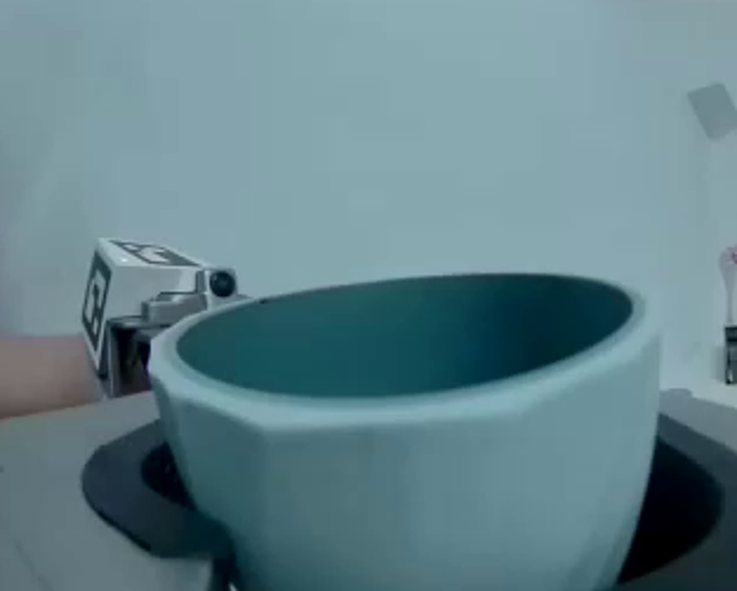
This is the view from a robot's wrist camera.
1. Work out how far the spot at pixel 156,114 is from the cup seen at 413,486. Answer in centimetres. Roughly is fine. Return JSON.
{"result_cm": 55}
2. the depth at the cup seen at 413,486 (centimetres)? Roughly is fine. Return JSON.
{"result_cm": 5}
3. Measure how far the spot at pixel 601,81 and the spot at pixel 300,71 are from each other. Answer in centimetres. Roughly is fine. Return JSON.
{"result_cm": 74}
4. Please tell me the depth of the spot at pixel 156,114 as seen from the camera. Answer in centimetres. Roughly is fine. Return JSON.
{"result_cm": 42}
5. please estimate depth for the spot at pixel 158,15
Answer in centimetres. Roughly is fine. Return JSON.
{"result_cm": 39}
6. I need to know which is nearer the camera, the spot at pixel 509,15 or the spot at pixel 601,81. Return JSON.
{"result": "spot at pixel 509,15"}
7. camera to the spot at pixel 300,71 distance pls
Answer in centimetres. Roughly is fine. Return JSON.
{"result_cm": 46}
